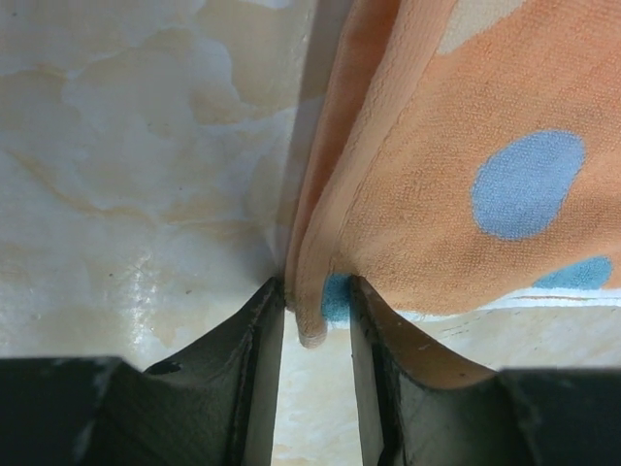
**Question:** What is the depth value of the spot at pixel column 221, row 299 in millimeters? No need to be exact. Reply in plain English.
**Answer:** The spot at pixel column 221, row 299 appears at a camera distance of 148 mm.

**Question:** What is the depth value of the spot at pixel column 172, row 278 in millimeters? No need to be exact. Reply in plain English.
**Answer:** The spot at pixel column 172, row 278 appears at a camera distance of 136 mm.

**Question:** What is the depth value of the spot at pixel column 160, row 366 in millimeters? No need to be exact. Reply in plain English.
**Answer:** The spot at pixel column 160, row 366 appears at a camera distance of 74 mm.

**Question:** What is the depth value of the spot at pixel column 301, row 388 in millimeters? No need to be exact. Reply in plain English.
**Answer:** The spot at pixel column 301, row 388 appears at a camera distance of 197 mm.

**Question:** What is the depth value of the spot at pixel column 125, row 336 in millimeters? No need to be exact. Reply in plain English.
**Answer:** The spot at pixel column 125, row 336 appears at a camera distance of 146 mm.

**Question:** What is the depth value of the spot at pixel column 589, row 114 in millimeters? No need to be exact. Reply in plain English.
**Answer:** The spot at pixel column 589, row 114 appears at a camera distance of 141 mm.

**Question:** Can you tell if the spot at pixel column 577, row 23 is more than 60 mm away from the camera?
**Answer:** Yes

